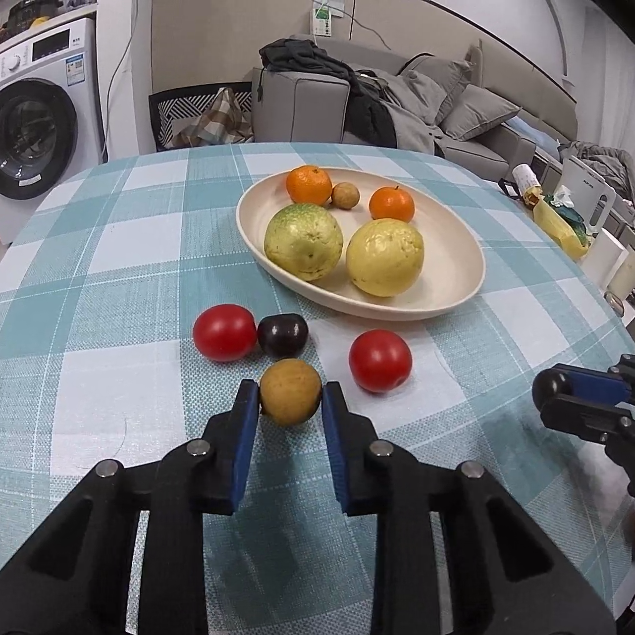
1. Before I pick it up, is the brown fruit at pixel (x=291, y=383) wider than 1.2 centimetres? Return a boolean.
True
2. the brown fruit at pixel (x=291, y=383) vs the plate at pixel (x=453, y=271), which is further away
Probably the plate.
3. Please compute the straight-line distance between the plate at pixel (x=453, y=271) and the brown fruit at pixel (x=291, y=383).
They're about 17.7 centimetres apart.
